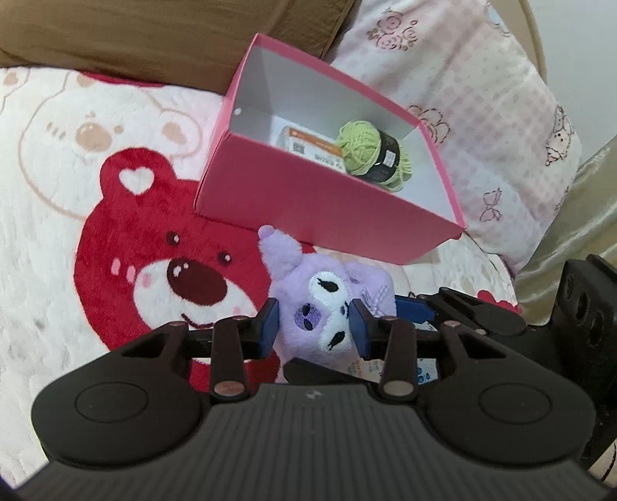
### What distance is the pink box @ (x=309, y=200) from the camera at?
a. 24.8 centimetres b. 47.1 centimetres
a.

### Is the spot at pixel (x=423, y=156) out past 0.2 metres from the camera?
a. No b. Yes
b.

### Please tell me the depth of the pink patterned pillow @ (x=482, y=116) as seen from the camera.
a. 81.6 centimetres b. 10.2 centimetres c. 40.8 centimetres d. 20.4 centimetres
c.

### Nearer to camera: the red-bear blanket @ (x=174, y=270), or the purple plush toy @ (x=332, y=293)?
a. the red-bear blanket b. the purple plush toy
b.

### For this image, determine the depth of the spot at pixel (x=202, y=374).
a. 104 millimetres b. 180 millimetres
b.

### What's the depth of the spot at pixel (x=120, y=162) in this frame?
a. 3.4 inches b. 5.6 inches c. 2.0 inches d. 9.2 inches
d.

